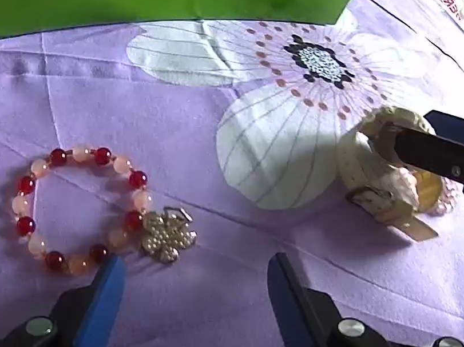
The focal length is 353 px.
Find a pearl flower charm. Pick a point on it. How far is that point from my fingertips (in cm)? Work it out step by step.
Where the fingertips would meet: at (194, 261), depth ≈ 13.1 cm
Pearl flower charm: at (168, 235), depth ≈ 13.8 cm
Ahead = object depth − fingertip depth = 13.8 − 13.1 = 0.7 cm
Right of the fingertips ≈ -1.0 cm
Down from the fingertips ≈ -0.9 cm
Total distance = √(ahead² + right² + down²) = √(0.7² + (-1.0)² + (-0.9)²) = 1.5 cm
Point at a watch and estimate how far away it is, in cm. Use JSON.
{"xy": [373, 169], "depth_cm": 16.6}
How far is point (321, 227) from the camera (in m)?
0.162
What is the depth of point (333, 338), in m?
0.070
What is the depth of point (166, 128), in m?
0.172
